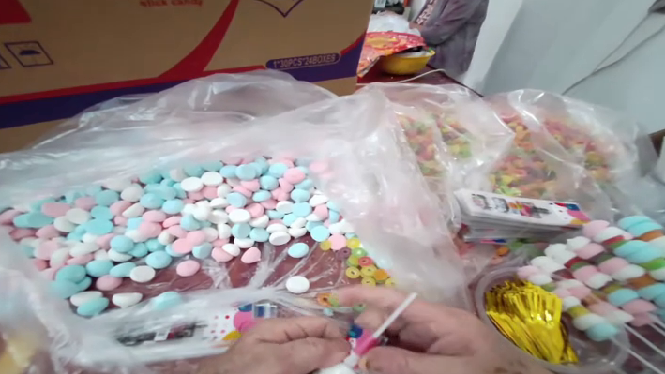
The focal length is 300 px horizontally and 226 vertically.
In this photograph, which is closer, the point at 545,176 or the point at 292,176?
the point at 292,176

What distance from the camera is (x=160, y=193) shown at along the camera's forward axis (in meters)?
0.340

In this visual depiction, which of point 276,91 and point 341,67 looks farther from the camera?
point 341,67

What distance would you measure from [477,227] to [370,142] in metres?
0.194

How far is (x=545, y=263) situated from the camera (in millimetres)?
356

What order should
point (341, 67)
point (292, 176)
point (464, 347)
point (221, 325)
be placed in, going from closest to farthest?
1. point (464, 347)
2. point (221, 325)
3. point (292, 176)
4. point (341, 67)

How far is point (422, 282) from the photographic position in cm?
27.5

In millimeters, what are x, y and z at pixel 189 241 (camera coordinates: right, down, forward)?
(-171, 87, 336)

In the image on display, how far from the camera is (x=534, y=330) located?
29.2 centimetres

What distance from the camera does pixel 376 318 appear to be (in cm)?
19.5

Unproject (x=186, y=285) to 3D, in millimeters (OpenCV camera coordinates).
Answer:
(-164, 147, 311)

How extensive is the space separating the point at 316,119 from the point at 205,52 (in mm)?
196

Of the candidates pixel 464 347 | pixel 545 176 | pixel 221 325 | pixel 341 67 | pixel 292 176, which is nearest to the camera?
pixel 464 347

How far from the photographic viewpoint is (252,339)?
0.172m

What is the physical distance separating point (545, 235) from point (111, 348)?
0.503 m

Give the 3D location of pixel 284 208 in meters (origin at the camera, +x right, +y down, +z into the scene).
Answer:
(-0.065, 0.038, 0.389)

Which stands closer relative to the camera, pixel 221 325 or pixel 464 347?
pixel 464 347

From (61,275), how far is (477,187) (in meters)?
0.513

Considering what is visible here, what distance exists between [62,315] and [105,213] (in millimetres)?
152

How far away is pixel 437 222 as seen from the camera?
0.872ft

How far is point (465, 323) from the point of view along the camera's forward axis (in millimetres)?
179

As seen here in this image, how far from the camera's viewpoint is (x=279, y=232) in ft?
1.227

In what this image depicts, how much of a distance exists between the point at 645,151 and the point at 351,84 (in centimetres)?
46.4
